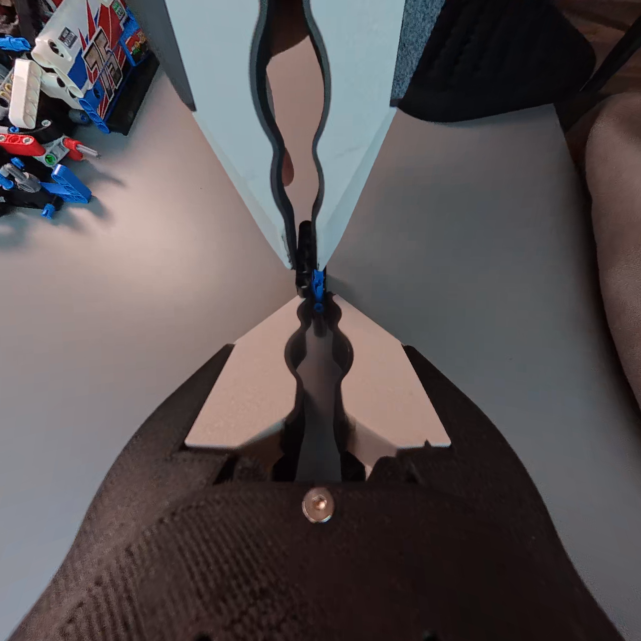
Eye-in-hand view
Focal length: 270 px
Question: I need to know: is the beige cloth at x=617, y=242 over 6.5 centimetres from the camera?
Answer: Yes

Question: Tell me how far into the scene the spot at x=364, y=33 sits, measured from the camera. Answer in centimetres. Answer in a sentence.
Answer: The spot at x=364, y=33 is at a depth of 7.2 centimetres.

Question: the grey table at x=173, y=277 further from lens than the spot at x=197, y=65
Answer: Yes

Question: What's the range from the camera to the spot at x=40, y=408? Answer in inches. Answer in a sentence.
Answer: The camera is separated from the spot at x=40, y=408 by 5.6 inches.

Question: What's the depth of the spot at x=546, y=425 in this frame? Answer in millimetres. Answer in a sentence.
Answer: The z-distance from the camera to the spot at x=546, y=425 is 146 millimetres.

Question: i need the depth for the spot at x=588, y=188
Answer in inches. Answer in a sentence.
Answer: Relative to the camera, the spot at x=588, y=188 sits at a depth of 7.9 inches.

